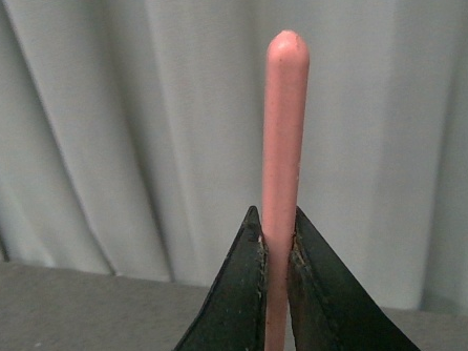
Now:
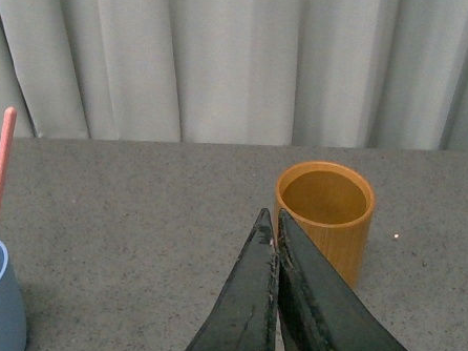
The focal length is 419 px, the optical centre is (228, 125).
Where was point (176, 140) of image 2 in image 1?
hidden
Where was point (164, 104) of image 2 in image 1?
hidden
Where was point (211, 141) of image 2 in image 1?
hidden
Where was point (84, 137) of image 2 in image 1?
[167, 280]
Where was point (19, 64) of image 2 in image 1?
[91, 216]
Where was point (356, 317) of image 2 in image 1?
on the gripper
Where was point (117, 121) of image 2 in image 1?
[201, 270]
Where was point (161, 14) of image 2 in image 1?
[252, 171]
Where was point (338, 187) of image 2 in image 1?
out of view
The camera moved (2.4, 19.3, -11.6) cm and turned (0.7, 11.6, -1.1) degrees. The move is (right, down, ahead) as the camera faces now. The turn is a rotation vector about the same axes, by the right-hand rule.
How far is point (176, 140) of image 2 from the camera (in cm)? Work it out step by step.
Match in image 1: hidden, so can't triangulate
Depth ≈ 64.4 cm
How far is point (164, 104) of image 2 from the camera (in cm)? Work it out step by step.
Match in image 1: hidden, so can't triangulate
Depth ≈ 60.5 cm
